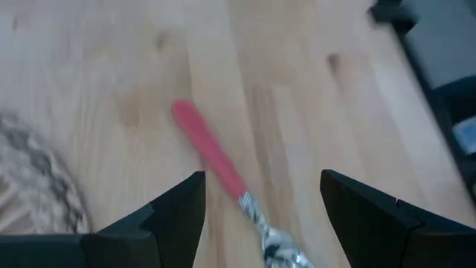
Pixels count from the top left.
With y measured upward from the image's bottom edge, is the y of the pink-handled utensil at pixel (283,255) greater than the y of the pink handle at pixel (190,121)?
No.
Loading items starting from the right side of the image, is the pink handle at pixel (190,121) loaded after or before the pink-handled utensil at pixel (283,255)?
After.
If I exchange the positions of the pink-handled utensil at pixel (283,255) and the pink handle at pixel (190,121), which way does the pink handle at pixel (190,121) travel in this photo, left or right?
Right.
